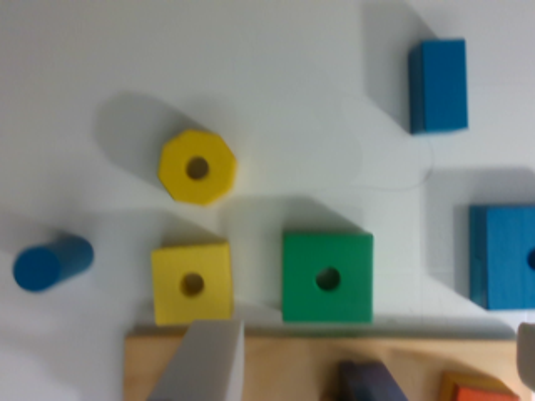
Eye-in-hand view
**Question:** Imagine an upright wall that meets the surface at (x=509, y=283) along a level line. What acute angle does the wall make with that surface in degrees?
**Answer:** 88

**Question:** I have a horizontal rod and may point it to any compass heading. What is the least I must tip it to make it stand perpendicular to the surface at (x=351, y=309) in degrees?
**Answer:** 88

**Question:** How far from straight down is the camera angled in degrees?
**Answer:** 2

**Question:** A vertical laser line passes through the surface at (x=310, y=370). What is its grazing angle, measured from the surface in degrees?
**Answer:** 89

